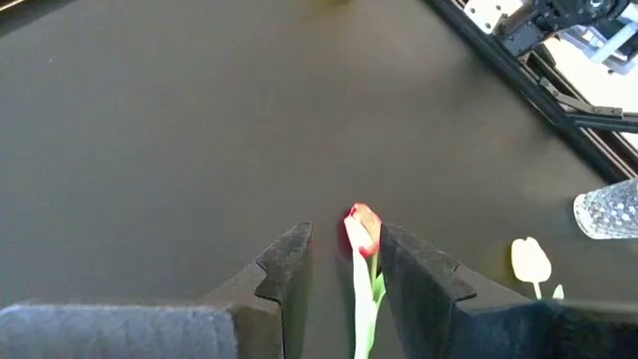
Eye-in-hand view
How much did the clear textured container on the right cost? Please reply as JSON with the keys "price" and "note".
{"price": null, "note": "The photo can't tell me what it cost."}
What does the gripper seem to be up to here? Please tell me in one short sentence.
It seems to be picking up a flower from a dark surface.
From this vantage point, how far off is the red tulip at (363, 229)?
About 27.2 cm
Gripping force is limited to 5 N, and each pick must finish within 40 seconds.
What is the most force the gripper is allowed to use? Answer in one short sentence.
The gripper may use at most 5 N of force.
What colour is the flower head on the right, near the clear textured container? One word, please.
White
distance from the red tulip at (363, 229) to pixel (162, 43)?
About 23.5 cm
